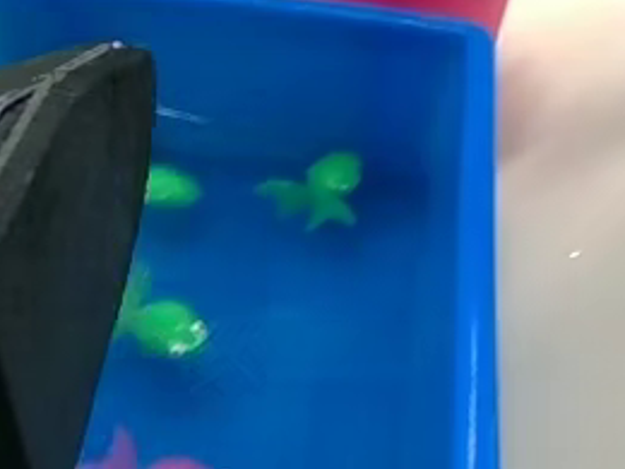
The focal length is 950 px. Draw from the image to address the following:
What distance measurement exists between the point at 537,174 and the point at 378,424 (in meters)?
0.165

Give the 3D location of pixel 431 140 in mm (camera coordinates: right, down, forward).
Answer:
(43, -34, 341)

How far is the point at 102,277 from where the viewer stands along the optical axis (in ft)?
0.274

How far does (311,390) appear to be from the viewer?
0.939 feet

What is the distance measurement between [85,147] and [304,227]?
26.4 centimetres

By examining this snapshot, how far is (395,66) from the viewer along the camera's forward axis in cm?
32.8

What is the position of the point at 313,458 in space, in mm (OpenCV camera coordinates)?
(1, 60, 268)

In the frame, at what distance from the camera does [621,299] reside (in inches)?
13.71

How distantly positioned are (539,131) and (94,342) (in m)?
0.368

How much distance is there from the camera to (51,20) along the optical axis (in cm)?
34.3

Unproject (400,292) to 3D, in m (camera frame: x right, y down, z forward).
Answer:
(0.029, 0.019, 0.320)

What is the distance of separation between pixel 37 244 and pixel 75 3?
28.9 cm

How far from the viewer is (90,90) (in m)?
0.078

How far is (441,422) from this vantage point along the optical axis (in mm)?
225

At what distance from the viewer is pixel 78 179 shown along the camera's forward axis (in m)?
0.076

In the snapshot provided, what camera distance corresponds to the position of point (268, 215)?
1.136ft
